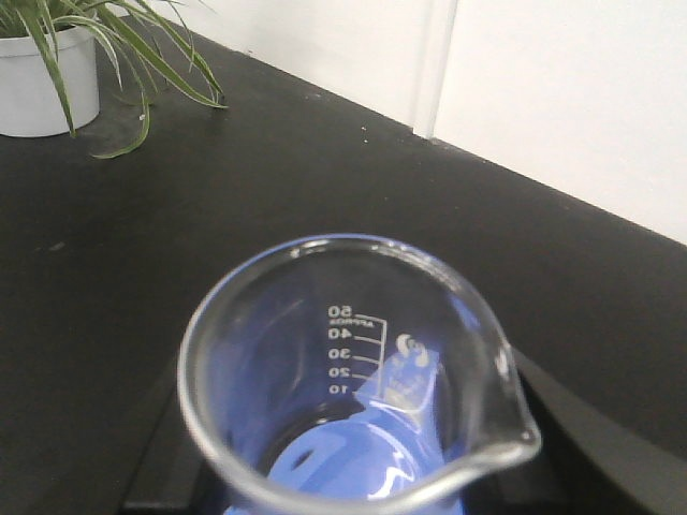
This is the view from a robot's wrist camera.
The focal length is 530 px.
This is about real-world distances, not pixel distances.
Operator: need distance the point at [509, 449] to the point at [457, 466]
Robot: 0.9 centimeters
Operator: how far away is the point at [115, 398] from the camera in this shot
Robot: 38.7 centimeters
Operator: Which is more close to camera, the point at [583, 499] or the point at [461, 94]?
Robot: the point at [583, 499]
